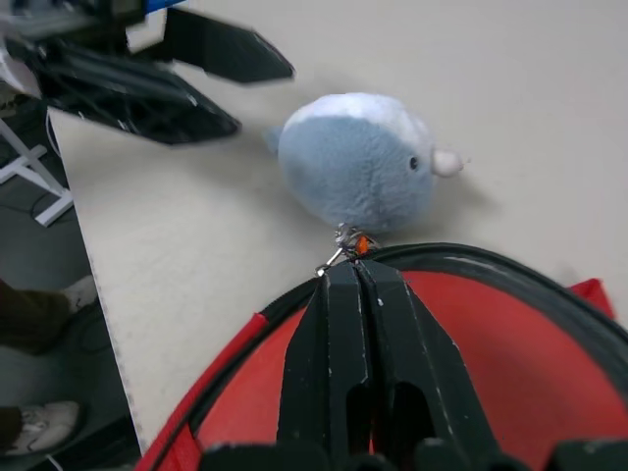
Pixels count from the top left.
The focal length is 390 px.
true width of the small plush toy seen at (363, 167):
7.6 cm.
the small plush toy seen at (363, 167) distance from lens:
17.1 cm.
